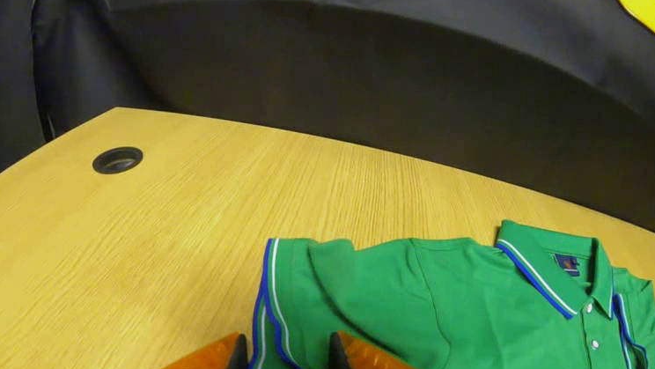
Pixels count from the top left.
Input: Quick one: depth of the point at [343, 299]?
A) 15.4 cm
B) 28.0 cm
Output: A) 15.4 cm
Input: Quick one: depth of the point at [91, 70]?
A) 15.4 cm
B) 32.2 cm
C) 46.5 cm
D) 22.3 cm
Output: B) 32.2 cm
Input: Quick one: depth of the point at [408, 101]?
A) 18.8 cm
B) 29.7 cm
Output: B) 29.7 cm
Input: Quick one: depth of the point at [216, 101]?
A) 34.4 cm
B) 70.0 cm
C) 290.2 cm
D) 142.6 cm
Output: A) 34.4 cm
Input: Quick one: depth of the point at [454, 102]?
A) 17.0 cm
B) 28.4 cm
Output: B) 28.4 cm
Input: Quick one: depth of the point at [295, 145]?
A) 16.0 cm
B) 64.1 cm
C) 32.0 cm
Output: C) 32.0 cm
